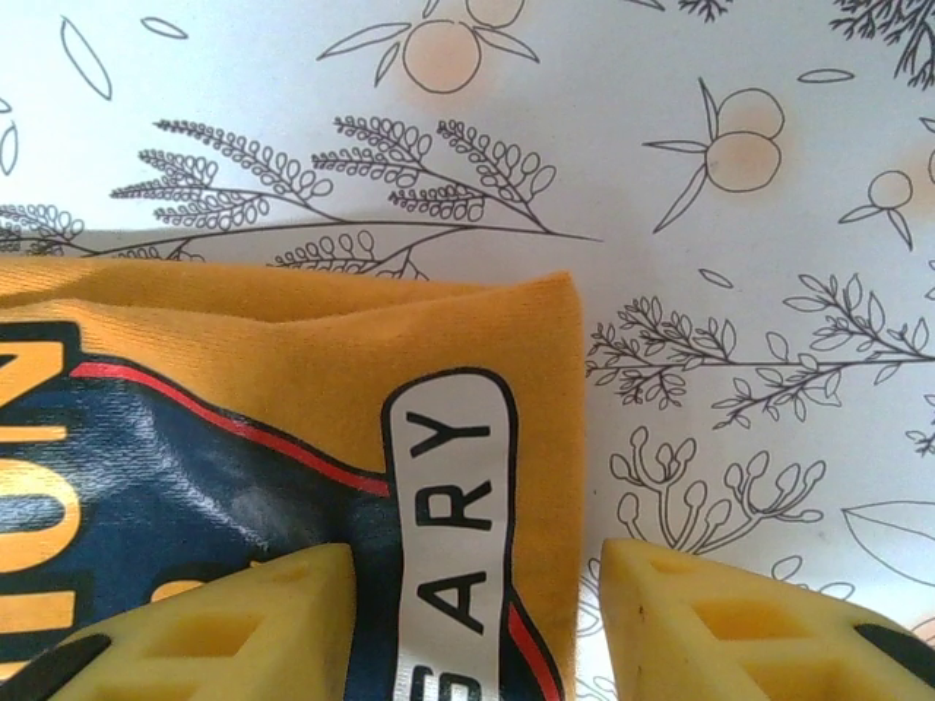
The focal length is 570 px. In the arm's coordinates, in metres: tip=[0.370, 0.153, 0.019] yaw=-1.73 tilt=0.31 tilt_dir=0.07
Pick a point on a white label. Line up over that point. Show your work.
White label: pixel (449, 422)
Going straight down, the gripper lands at: (479, 567)
Error right in the image ≈ -0.003 m
Error up in the image ≈ 0.028 m
Image right, in the arm's axes = (cos(yaw), sin(yaw)) = (cos(-1.73), sin(-1.73)) = (-0.159, -0.987)
Image up, in the arm's axes = (-sin(yaw), cos(yaw)) = (0.987, -0.159)
Move = error right × image right + error up × image up = -0.003 × (-0.159, -0.987) + 0.028 × (0.987, -0.159) = (0.028, -0.001) m
New position = tip + move = (0.370, 0.153) + (0.028, -0.001) = (0.398, 0.152) m
Length of the move = √(0.028² + (-0.001)²) = 0.028 m
Lined up already (within 0.02 m)? 0.028 ≥ 0.02, so no
